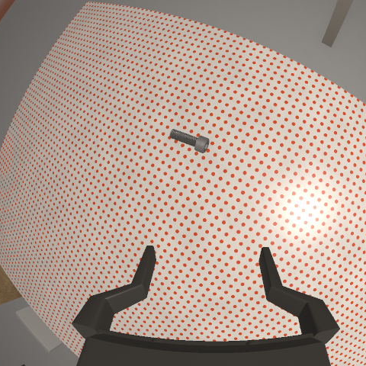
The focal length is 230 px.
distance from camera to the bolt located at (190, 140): 0.34 m
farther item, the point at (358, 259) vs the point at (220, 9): The point at (220, 9)
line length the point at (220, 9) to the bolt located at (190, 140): 1.45 m
